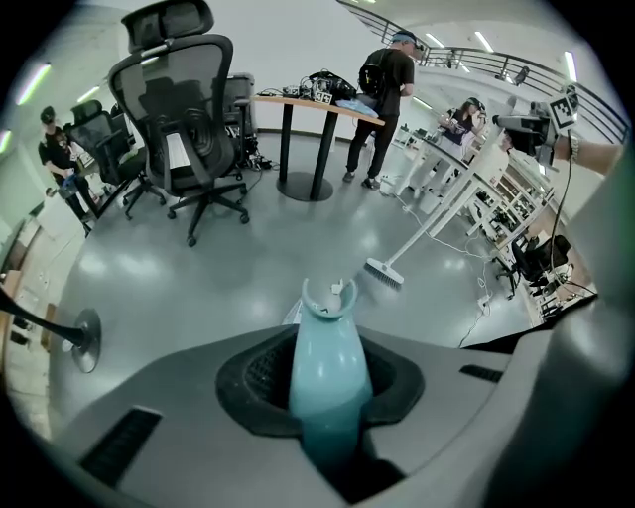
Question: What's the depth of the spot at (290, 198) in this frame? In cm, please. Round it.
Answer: 131 cm

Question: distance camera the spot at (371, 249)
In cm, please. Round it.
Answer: 114 cm

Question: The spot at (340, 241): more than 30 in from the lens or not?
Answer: Yep

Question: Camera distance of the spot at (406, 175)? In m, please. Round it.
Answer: 1.63 m

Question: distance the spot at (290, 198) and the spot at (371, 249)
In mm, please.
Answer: 838 mm

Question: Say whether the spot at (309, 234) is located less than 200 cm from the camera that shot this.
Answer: Yep

